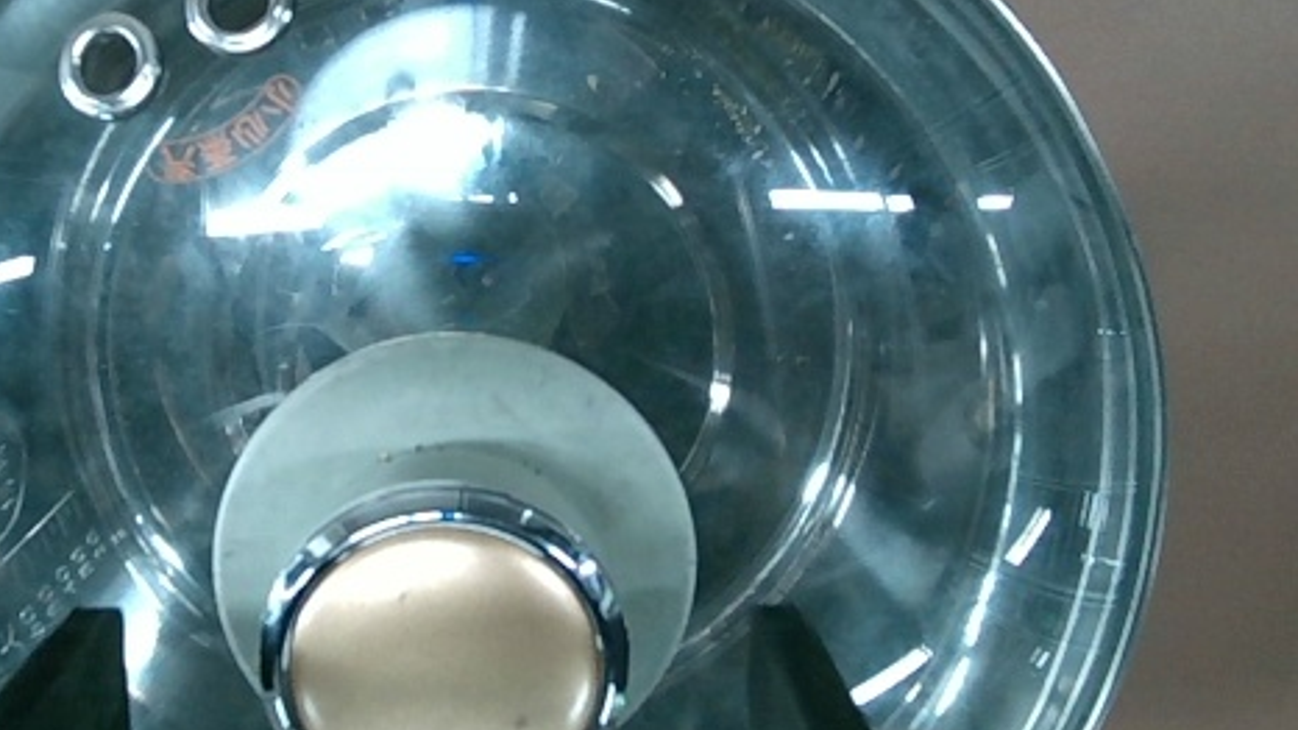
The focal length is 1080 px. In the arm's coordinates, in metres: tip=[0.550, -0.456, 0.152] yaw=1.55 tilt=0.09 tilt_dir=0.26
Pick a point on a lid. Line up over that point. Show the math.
Lid: pixel (93, 246)
Where the gripper would land: (439, 632)
Offset right in the picture ≈ -0.062 m
Offset up in the picture ≈ 0.053 m
Picture right, in the arm's axes = (cos(yaw), sin(yaw)) = (cos(1.55), sin(1.55)) = (0.021, 1.000)
Picture up, in the arm's axes = (-sin(yaw), cos(yaw)) = (-1.000, 0.021)
Move = offset right × picture right + offset up × picture up = -0.062 × (0.021, 1.000) + 0.053 × (-1.000, 0.021) = (-0.054, -0.061) m
New position = tip + move = (0.550, -0.456) + (-0.054, -0.061) = (0.496, -0.517) m
Length of the move = √((-0.054)² + (-0.061)²) = 0.081 m
Lined up already (within 0.02 m)? 0.081 ≥ 0.02, so no
